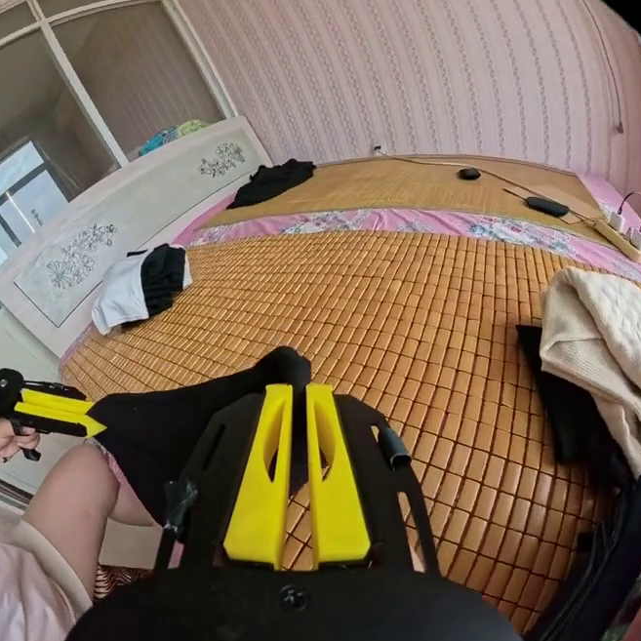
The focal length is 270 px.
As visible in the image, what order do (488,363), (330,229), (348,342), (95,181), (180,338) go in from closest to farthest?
(488,363)
(348,342)
(180,338)
(330,229)
(95,181)

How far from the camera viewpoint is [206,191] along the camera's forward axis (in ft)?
5.708

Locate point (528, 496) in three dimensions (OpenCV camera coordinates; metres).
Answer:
(0.296, 0.216, 0.261)

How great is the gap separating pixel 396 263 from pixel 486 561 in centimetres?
67.3

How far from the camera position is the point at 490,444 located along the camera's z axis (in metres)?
0.333

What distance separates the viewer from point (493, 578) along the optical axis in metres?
0.198

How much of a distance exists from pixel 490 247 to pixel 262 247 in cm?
79.2

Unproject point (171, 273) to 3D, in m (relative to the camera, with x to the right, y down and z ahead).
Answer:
(-0.526, -0.189, 0.903)

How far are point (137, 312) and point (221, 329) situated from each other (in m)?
0.416

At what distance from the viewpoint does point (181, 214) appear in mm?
1628

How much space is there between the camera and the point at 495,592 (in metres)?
0.182

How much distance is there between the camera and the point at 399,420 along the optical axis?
40.0 cm

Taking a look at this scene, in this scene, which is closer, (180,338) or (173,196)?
(180,338)

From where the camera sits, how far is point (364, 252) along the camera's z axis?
0.816m

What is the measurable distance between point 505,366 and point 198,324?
2.608 feet

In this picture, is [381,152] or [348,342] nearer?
[348,342]

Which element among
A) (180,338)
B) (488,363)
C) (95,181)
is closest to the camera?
(488,363)

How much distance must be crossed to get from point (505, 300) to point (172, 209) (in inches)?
71.55

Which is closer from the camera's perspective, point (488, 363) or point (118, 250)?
point (488, 363)

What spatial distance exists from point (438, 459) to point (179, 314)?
2.903ft

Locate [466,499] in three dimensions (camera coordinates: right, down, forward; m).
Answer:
(0.206, 0.226, 0.287)

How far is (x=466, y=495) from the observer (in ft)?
0.954

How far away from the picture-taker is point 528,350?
1.409 ft
